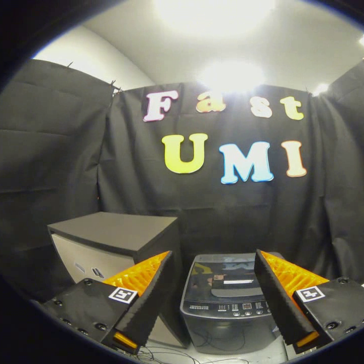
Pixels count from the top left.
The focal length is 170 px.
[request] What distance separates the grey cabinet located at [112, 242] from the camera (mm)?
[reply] About 334 millimetres.
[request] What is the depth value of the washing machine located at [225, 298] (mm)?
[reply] About 333 millimetres.
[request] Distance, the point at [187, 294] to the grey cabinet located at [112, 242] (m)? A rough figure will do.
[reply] About 0.27 metres.
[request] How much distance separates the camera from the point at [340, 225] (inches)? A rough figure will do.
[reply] About 25 inches.
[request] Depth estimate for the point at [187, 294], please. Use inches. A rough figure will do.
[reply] About 15 inches.
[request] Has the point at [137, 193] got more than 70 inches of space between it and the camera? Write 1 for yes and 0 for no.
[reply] 0
